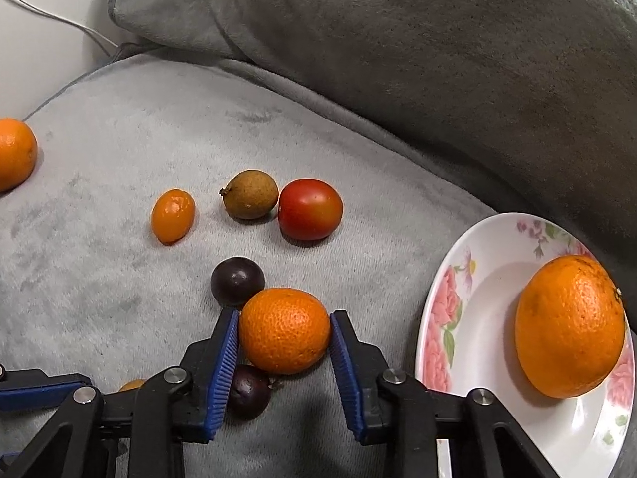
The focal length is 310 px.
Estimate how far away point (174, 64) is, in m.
0.279
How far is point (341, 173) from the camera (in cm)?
18.8
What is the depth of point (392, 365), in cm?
12.4
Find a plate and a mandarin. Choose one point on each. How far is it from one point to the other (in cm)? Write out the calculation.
Plate: at (477, 305), depth ~ 12.6 cm
Mandarin: at (285, 330), depth ~ 10.5 cm
Difference across the image ~ 9.6 cm
Depth difference = 12.6 - 10.5 = 2.1 cm
Straight-line distance = sqrt(difference across the image**2 + depth difference**2) = sqrt(9.6**2 + 2.1**2) = 9.8 cm
